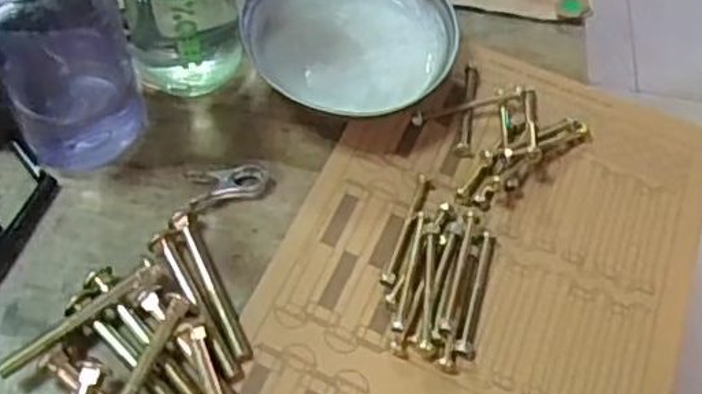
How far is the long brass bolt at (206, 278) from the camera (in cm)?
44.2
